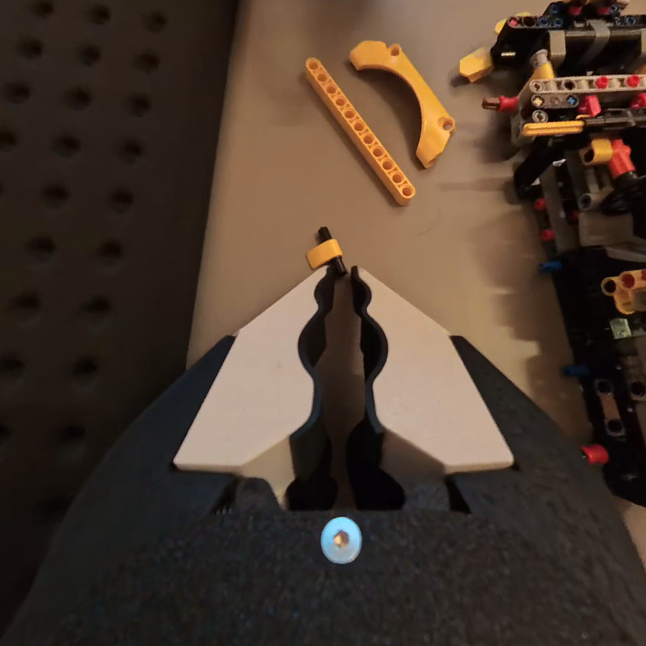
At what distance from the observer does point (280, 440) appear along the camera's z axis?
0.070 metres

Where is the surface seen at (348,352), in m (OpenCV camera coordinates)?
(0.013, 0.012, 0.149)

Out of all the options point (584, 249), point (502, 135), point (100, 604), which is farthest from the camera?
point (502, 135)

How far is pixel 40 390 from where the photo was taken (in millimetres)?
125

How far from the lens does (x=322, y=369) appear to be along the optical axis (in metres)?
0.147

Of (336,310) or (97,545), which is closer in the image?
(97,545)

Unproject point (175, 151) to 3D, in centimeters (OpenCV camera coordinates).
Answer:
(-6.0, -7.2, 14.3)

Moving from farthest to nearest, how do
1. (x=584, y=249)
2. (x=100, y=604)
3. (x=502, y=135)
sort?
(x=502, y=135) > (x=584, y=249) > (x=100, y=604)

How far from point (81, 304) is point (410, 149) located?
159mm

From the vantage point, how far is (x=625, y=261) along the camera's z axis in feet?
0.419

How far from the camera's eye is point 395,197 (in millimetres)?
157

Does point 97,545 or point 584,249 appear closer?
point 97,545

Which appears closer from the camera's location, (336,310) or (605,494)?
(605,494)

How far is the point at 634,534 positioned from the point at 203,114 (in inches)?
10.20

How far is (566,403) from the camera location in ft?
0.478

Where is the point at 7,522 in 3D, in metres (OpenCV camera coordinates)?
(-0.098, 0.062, 0.119)

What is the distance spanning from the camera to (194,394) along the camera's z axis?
0.081m

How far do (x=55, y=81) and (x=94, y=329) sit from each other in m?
0.106

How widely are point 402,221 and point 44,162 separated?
0.148 m

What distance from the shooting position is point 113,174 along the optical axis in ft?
0.451

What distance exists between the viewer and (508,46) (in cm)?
15.8

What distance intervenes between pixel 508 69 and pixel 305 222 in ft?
0.484
